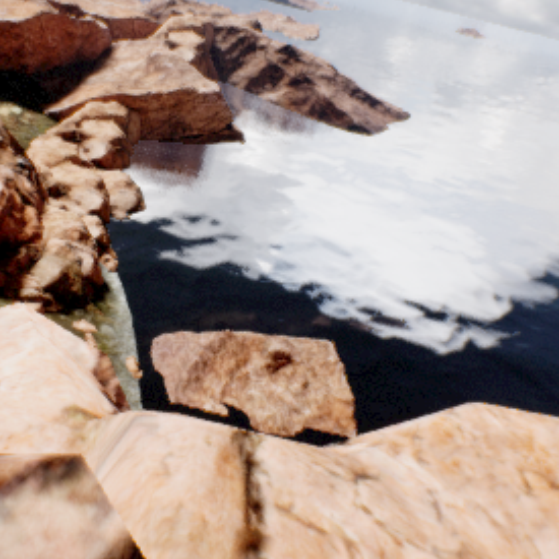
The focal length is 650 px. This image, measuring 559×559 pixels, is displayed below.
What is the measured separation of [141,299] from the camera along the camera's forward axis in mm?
49470

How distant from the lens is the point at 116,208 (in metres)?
60.9

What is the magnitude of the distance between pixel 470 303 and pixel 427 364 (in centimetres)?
1384

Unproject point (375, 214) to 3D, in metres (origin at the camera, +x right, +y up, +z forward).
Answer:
(10.67, 8.01, 78.71)

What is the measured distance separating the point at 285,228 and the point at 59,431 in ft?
189

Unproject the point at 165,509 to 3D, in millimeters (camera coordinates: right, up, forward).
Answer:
(-1531, -2924, 8632)

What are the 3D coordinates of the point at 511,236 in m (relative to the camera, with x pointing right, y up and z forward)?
(27.40, 5.73, 84.35)

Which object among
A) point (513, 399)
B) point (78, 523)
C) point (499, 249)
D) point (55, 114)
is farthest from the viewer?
point (499, 249)

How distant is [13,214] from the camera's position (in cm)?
4300

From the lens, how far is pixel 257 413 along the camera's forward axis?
42154 mm

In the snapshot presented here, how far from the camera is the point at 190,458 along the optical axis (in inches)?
376

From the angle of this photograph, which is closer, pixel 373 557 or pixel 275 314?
pixel 373 557

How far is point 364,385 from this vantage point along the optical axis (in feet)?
160

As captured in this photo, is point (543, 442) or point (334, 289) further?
point (334, 289)

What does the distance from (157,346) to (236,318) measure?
848 centimetres

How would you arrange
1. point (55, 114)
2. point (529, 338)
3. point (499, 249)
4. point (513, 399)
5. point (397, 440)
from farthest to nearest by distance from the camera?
point (499, 249), point (55, 114), point (529, 338), point (513, 399), point (397, 440)

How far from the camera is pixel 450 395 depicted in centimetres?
5091

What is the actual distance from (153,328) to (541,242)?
2226 inches

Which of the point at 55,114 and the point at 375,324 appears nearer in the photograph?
the point at 375,324

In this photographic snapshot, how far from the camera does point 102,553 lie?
449 centimetres

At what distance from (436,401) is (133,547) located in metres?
47.0

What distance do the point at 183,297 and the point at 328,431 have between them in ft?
51.1

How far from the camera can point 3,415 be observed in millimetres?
11400
